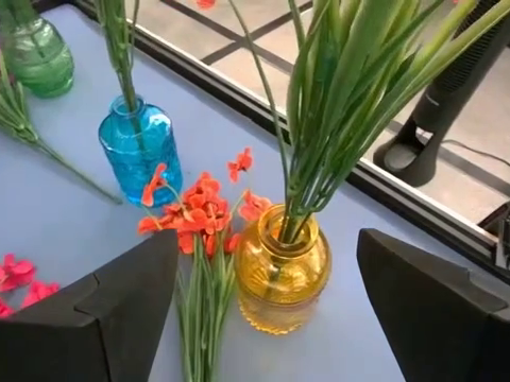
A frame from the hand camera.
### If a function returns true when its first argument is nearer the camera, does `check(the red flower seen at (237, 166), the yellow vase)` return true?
no

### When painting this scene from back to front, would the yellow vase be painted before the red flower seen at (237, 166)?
no

